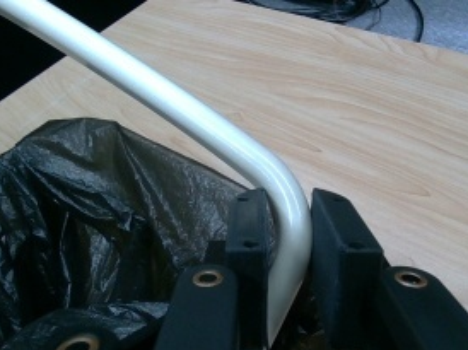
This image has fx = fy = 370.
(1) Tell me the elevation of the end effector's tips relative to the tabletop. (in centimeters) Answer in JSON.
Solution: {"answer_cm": 16.0}
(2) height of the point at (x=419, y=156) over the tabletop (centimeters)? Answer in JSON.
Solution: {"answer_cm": 0.0}
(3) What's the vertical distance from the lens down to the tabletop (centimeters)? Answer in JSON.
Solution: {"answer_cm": 25.5}
